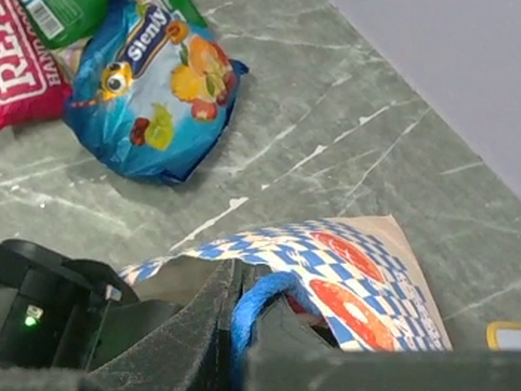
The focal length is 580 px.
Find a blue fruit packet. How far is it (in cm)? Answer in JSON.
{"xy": [150, 105], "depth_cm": 56.4}
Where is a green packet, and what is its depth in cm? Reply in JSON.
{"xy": [65, 9], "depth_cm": 56.9}
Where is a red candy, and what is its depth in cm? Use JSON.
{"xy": [25, 86], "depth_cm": 56.0}
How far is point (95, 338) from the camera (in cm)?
26.4
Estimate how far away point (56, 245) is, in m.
0.540
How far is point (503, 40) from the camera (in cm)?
61.1
